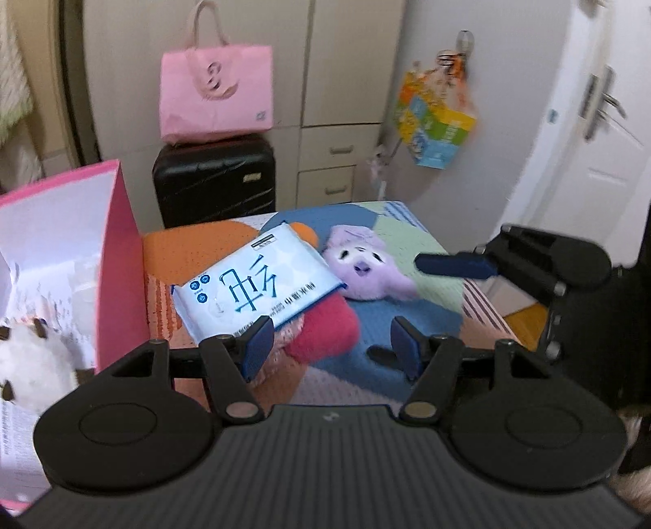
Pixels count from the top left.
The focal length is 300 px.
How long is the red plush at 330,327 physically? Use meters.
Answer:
around 0.061 m
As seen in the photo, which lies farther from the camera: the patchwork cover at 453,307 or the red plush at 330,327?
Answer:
the patchwork cover
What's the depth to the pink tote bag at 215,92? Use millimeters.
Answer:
around 693 mm
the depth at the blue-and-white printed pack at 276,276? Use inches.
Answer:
around 9.3 in
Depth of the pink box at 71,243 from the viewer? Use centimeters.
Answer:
around 24.6 cm
